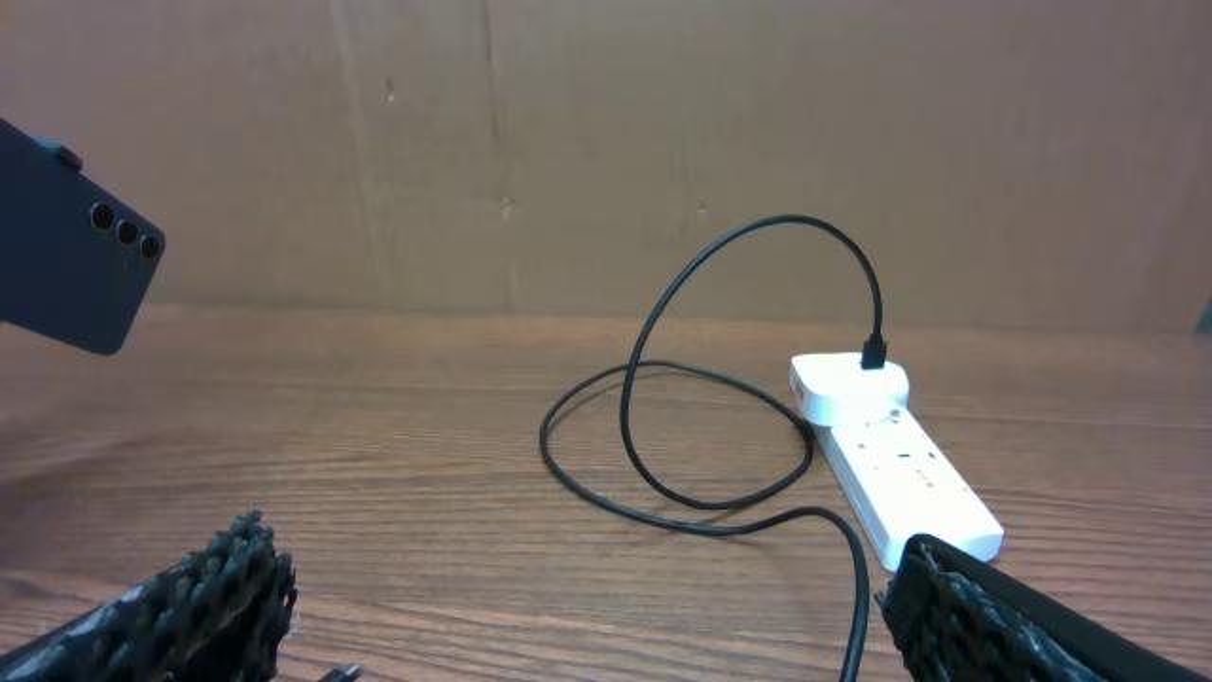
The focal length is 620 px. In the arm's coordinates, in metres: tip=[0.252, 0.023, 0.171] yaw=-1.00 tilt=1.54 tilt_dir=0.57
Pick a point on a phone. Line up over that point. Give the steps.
Phone: at (82, 247)
Where the gripper would land: below the image
Offset right in the image ≈ -0.251 m
Offset up in the image ≈ 0.209 m
Image right, in the arm's axes = (cos(yaw), sin(yaw)) = (cos(-1.00), sin(-1.00)) = (0.540, -0.841)
Image up, in the arm's axes = (-sin(yaw), cos(yaw)) = (0.841, 0.540)
Move = offset right * image right + offset up * image up = -0.251 * (0.540, -0.841) + 0.209 * (0.841, 0.540) = (0.040, 0.324) m
Target = tip + move = (0.252, 0.023) + (0.040, 0.324) = (0.292, 0.347) m
Length of the move = sqrt(0.040^2 + 0.324^2) = 0.326 m
Lined up before the move (within 0.02 m)? 0.326 >= 0.02, so no
